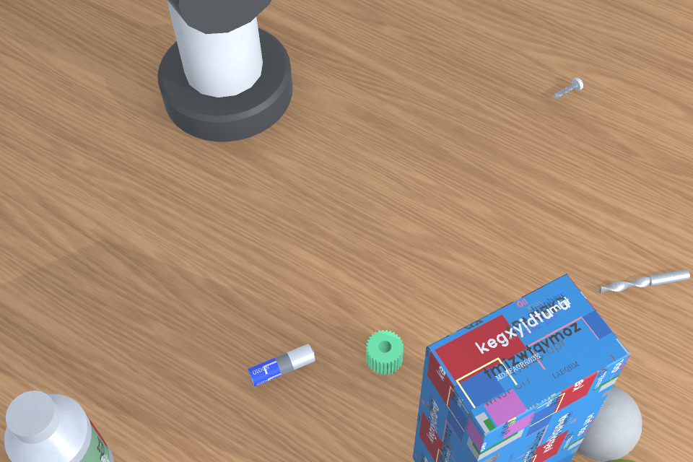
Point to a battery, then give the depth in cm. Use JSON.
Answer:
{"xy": [281, 364], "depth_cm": 69.5}

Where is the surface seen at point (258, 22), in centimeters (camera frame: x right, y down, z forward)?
(-8.6, -20.4, 90.7)

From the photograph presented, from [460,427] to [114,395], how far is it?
0.977ft

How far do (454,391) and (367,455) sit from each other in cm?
19.1

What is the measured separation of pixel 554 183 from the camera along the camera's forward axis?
2.612ft

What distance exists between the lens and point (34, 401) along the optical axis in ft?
1.904

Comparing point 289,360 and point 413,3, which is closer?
point 289,360

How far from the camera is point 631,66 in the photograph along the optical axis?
0.867 metres

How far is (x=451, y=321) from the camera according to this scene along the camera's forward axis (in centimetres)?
72.7

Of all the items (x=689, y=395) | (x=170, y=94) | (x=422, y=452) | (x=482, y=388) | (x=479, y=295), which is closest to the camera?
(x=482, y=388)

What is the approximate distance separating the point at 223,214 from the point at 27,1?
33.6cm

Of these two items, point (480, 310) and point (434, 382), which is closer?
point (434, 382)

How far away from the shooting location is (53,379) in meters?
0.707

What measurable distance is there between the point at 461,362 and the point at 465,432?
4.1cm

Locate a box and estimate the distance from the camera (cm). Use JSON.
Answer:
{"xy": [518, 381], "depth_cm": 50.0}

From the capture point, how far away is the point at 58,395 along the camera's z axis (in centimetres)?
61.4

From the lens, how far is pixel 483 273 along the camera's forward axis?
75.0cm

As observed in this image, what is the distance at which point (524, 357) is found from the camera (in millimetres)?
507

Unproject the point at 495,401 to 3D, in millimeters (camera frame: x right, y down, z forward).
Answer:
(79, 91, 494)
